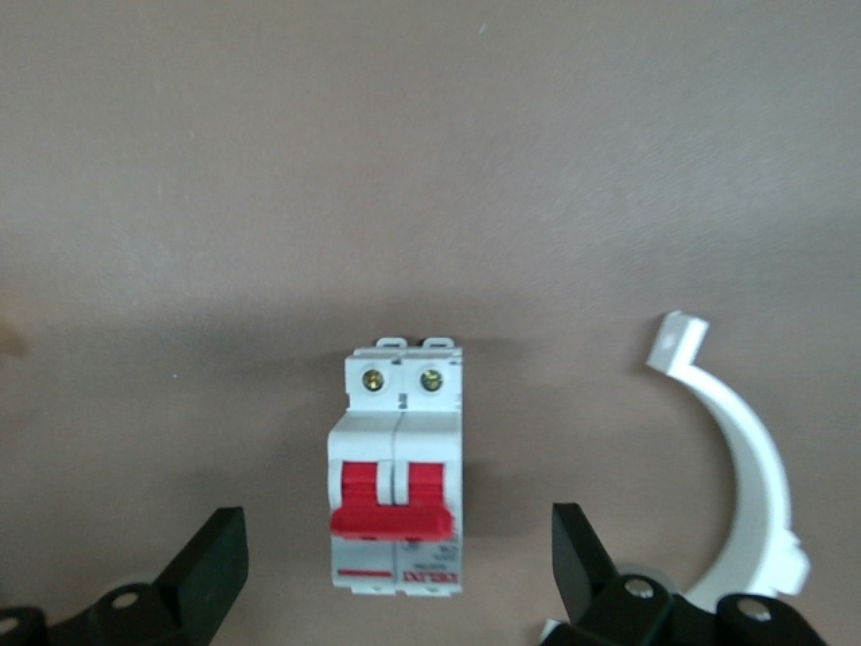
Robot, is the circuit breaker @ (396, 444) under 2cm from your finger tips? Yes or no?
no

